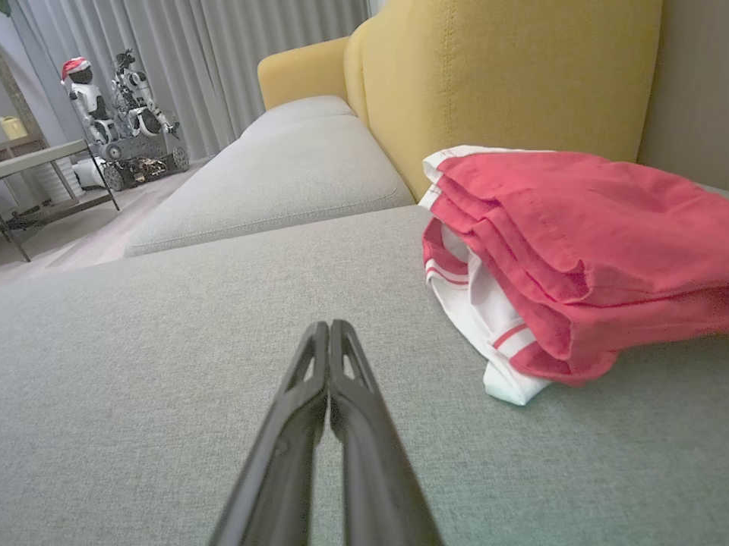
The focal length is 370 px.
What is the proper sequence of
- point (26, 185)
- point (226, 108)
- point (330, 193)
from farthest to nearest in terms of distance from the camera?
point (226, 108), point (26, 185), point (330, 193)

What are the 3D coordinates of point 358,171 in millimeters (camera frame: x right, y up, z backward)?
(-14, 194, -740)

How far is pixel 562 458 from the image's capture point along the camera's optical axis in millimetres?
170

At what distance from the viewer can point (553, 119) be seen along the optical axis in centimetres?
55.1

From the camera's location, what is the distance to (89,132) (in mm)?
3125

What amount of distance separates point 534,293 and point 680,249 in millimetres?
64

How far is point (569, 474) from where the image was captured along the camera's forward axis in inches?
6.44

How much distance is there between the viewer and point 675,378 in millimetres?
199

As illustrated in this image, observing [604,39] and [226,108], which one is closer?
[604,39]

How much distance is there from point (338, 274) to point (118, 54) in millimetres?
4028

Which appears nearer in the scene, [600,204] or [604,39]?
[600,204]

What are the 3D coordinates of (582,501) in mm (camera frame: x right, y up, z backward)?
(90, -95, -154)

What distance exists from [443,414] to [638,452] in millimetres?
84

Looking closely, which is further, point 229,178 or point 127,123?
point 127,123

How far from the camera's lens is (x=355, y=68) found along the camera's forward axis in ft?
5.549

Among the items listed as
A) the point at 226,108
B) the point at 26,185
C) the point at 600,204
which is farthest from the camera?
the point at 226,108

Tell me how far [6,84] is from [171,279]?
368.5cm

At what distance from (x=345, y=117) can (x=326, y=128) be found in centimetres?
28.6

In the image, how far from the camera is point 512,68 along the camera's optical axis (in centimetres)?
51.8

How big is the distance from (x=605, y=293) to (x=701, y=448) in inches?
3.13

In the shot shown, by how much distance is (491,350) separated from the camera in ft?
0.713

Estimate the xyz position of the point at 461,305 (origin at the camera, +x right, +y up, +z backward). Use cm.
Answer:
(6.2, -2.1, -24.8)

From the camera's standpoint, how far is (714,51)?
0.483 metres
